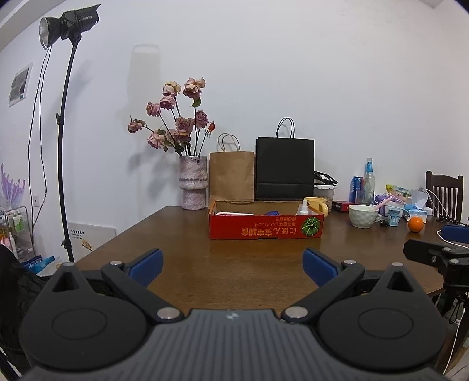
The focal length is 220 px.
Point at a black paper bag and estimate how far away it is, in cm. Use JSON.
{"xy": [284, 160], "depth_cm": 91.2}
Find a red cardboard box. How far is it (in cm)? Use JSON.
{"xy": [287, 225], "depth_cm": 59.0}
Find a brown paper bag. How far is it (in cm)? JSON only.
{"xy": [230, 168], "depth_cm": 98.1}
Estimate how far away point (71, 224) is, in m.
1.13
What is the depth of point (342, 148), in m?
0.99
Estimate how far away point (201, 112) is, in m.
0.83
